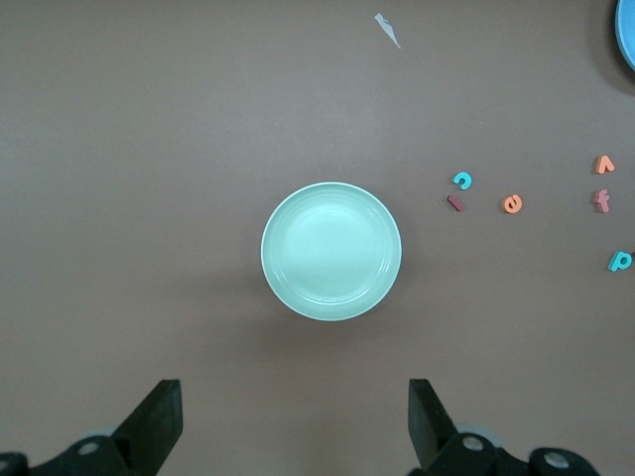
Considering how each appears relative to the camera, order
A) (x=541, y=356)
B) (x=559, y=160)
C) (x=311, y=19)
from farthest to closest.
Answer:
(x=541, y=356) → (x=559, y=160) → (x=311, y=19)

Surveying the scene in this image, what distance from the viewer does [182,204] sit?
55.1cm

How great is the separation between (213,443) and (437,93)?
0.63m

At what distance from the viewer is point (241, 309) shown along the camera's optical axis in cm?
57.4

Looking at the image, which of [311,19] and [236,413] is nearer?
[311,19]

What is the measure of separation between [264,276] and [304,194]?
5.30 inches

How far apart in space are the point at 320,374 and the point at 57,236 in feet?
1.44

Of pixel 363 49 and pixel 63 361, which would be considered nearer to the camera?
pixel 363 49

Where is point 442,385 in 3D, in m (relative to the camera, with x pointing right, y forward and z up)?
(0.189, 0.597, -0.223)

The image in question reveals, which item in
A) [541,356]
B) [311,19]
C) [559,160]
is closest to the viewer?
[311,19]

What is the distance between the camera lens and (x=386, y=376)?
1.946 feet

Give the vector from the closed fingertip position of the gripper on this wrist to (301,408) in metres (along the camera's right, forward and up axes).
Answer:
(-0.020, 0.433, -0.196)

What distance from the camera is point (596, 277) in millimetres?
578

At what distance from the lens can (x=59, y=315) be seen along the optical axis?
0.57 meters

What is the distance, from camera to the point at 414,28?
52.3cm

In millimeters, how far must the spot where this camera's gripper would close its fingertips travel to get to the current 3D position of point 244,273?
415

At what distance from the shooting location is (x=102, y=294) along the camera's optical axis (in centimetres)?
56.6

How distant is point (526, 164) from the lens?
0.55m

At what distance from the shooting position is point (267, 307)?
1.884 ft

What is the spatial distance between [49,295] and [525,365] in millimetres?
731

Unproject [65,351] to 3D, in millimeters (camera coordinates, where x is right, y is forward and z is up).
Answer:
(-386, 577, -166)

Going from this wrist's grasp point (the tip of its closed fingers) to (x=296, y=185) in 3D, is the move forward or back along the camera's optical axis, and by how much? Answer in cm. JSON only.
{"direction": "forward", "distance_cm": 38.6}

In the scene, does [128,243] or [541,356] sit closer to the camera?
[128,243]

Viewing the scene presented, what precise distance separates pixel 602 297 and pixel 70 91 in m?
0.83

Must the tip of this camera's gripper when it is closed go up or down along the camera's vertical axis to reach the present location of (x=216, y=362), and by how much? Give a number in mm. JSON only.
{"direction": "down", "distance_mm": 121}

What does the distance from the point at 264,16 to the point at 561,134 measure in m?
0.45

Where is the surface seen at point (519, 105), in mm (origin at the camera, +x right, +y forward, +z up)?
(282, 541, 194)
